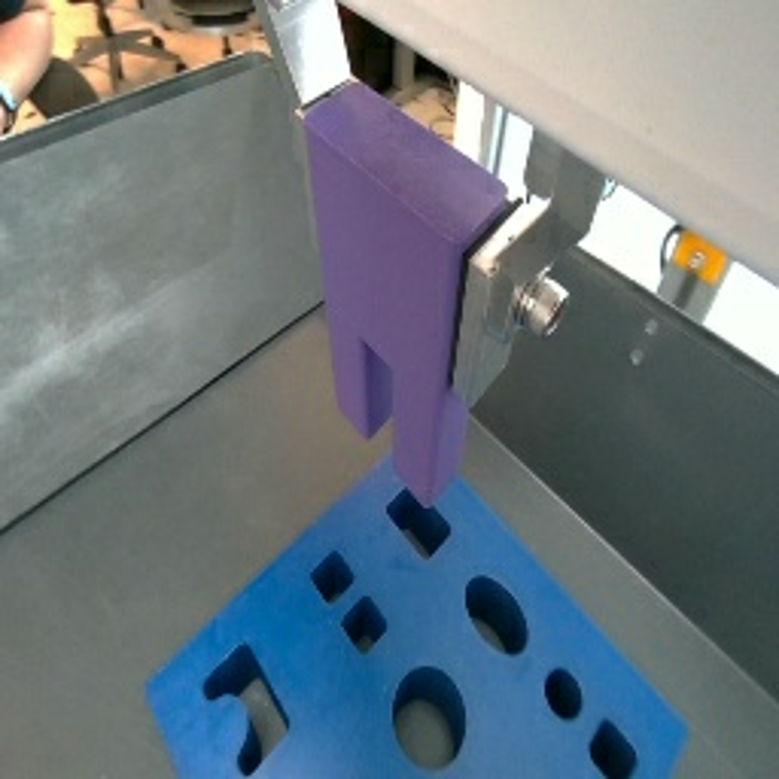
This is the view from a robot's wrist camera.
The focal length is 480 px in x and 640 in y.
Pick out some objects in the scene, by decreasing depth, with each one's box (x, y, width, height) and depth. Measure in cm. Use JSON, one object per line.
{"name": "office chair", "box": [67, 0, 116, 91], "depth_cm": 228.1}
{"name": "blue board with holes", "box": [146, 463, 539, 316], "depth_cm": 29.9}

